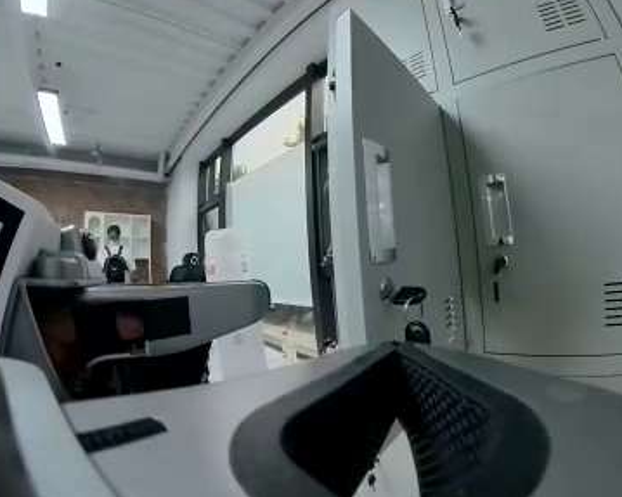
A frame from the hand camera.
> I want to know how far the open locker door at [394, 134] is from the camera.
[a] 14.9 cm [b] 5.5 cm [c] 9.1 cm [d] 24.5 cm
[d]
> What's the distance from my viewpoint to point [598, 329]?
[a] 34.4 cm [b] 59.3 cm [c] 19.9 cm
[c]
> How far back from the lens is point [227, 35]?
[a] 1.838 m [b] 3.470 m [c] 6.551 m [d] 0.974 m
[a]
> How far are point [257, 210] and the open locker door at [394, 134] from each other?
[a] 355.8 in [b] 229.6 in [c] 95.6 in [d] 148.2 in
[c]
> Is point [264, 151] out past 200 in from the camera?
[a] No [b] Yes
[a]
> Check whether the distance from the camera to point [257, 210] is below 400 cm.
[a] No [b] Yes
[b]
